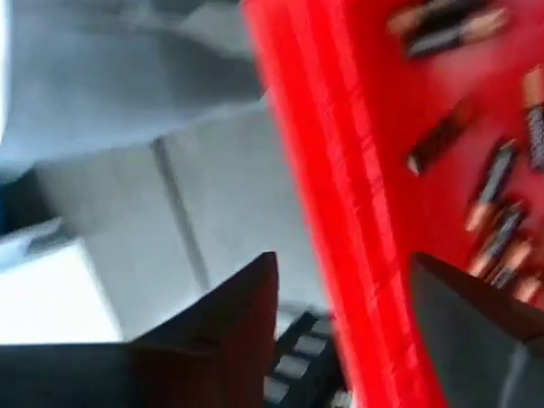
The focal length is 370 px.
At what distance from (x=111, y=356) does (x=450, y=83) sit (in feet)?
0.66

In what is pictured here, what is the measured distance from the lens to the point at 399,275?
0.641 ft

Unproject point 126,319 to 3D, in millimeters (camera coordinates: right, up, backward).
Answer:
(-831, -665, -2231)

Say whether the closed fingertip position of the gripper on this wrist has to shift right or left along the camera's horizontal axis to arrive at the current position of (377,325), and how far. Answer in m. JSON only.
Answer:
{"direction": "right", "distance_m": 0.031}

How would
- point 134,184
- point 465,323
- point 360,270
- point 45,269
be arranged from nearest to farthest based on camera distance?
point 465,323 → point 360,270 → point 134,184 → point 45,269

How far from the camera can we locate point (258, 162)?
1.18 metres

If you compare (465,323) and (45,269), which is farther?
(45,269)

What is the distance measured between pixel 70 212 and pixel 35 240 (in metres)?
0.22

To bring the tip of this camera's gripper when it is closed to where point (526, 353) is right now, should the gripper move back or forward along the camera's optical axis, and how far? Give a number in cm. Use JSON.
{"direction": "back", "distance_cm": 5.5}

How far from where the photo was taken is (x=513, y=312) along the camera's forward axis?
0.06m

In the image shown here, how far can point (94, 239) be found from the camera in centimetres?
212.1

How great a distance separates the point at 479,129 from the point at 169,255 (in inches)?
64.37

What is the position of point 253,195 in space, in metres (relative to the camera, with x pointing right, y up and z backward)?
(-0.057, 0.028, -1.237)

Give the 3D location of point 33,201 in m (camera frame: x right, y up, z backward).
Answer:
(-1.361, 0.016, -2.280)

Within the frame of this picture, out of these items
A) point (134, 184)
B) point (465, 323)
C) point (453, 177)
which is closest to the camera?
point (465, 323)

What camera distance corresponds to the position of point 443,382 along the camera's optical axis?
0.08 metres

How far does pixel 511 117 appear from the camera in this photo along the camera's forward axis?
17.3 centimetres

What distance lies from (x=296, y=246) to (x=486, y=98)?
104.0 cm

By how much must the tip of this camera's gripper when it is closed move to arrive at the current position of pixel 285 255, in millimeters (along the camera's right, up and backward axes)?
(25, -154, -1136)

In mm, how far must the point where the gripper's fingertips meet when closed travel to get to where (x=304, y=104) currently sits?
81

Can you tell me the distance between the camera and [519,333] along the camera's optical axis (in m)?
0.06

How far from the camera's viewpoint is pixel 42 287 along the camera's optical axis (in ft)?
6.66

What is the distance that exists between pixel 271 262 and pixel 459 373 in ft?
0.17

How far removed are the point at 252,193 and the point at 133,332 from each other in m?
1.46

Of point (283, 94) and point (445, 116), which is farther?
point (445, 116)

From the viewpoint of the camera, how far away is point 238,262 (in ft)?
4.58

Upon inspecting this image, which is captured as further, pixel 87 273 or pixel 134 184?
pixel 87 273
